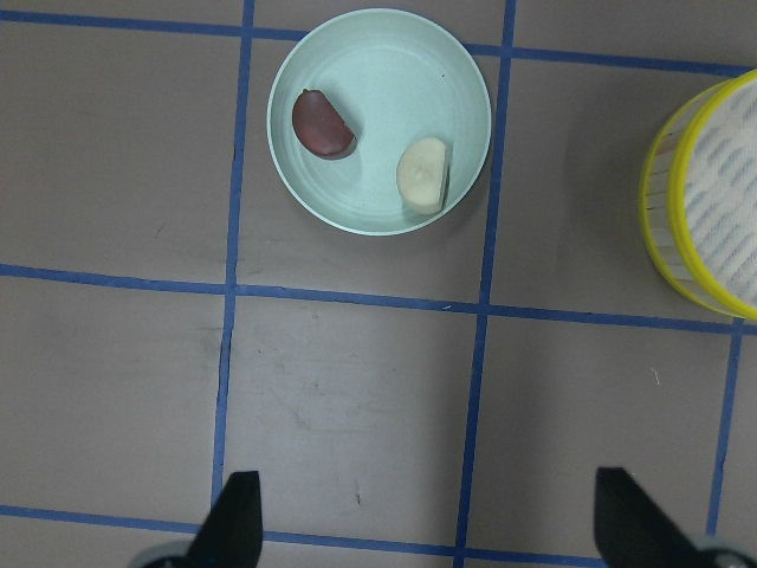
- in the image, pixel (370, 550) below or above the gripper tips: below
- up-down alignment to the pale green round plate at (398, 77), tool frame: 21 cm up
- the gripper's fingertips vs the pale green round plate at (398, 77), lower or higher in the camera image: lower
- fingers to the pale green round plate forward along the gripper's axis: 37 cm
